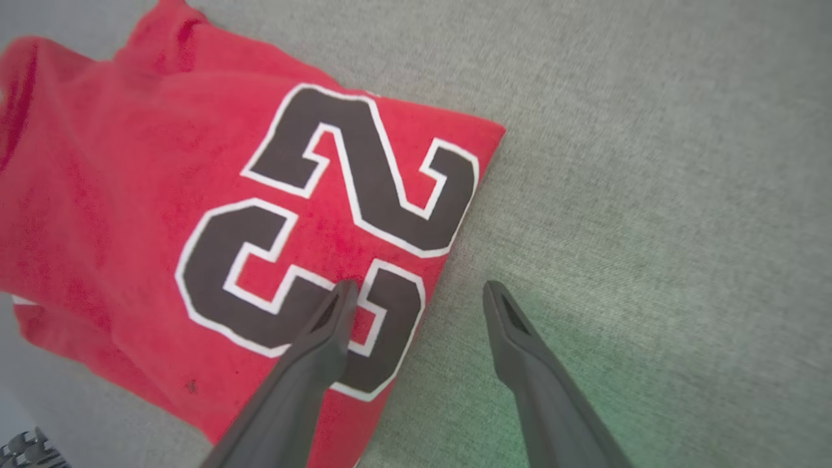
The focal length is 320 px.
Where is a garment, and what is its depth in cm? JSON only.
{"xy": [221, 182], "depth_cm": 10.6}
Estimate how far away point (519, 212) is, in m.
0.13
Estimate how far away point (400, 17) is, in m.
0.16
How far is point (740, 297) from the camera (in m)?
0.11
